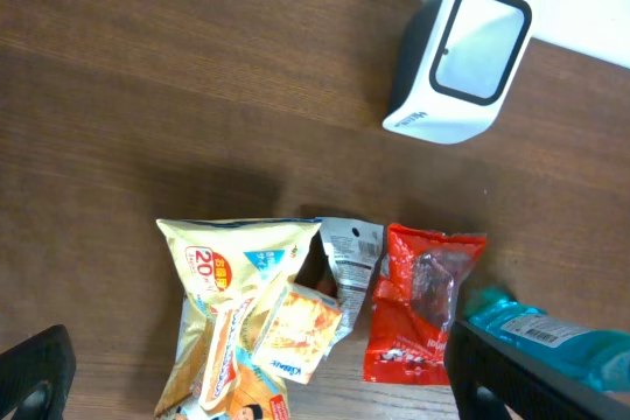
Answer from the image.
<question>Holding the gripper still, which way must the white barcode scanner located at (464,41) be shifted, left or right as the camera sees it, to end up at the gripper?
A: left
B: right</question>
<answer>A</answer>
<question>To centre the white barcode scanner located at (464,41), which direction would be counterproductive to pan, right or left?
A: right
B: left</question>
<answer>B</answer>
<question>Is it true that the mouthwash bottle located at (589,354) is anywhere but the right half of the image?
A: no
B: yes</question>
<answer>A</answer>
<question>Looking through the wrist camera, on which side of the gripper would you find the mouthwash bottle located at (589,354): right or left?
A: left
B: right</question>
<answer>B</answer>
